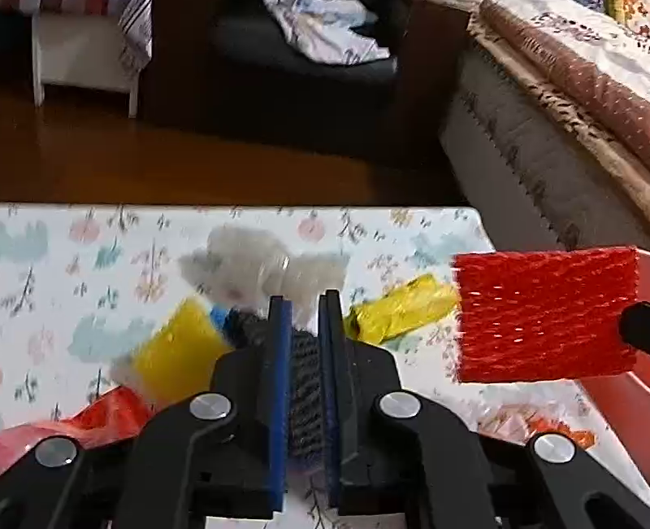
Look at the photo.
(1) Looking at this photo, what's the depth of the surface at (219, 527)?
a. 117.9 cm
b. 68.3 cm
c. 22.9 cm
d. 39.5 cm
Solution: c. 22.9 cm
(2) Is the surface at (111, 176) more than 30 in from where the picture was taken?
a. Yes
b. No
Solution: a. Yes
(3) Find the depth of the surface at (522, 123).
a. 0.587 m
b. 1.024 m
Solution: b. 1.024 m
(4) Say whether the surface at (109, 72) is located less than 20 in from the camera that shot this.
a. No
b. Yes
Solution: a. No
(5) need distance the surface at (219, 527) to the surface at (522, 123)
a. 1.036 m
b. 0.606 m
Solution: a. 1.036 m
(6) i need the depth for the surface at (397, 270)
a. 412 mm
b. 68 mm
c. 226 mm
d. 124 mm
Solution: a. 412 mm
